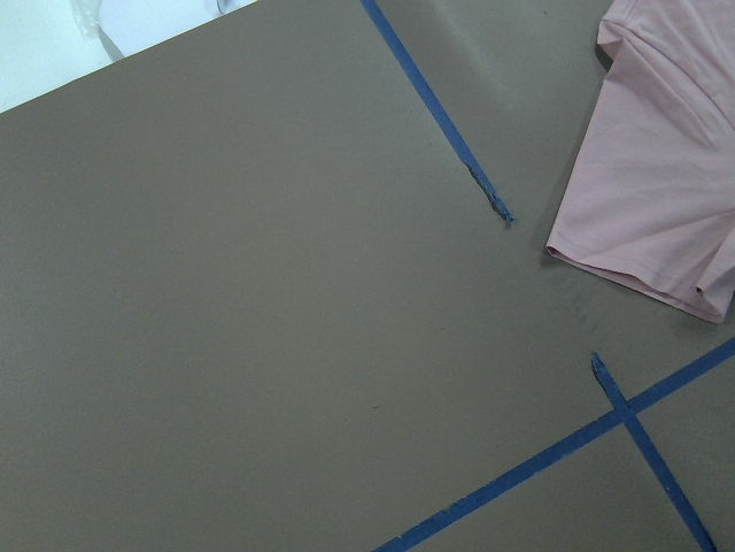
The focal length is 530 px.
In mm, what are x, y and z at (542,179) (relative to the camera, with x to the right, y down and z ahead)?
(127, -72, 390)

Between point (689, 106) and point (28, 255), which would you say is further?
point (689, 106)

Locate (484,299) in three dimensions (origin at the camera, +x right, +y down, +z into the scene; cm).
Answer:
(8.0, 1.4, 36.9)

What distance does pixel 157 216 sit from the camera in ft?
1.252

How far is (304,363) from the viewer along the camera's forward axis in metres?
0.358

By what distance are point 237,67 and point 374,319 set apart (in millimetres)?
222

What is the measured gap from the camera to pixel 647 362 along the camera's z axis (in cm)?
35.9

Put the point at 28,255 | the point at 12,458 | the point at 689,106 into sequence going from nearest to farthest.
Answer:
the point at 12,458 < the point at 28,255 < the point at 689,106

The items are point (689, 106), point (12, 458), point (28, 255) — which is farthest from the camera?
point (689, 106)

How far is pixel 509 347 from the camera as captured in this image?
361 millimetres

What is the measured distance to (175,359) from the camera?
35.8cm

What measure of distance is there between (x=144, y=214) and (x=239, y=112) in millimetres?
103

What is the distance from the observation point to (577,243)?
37.8 cm

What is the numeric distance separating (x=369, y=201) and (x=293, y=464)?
18.6 cm

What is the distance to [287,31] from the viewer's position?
41.8cm

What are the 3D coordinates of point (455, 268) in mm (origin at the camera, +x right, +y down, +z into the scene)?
(61, -8, 374)

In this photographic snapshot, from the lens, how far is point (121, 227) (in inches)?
14.94

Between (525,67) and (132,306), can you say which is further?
(525,67)

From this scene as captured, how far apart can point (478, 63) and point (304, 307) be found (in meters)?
0.230

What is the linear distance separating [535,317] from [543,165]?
0.376ft

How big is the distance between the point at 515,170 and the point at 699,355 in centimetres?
17.9

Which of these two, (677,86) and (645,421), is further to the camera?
(677,86)

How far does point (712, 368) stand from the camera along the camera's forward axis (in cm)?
35.9
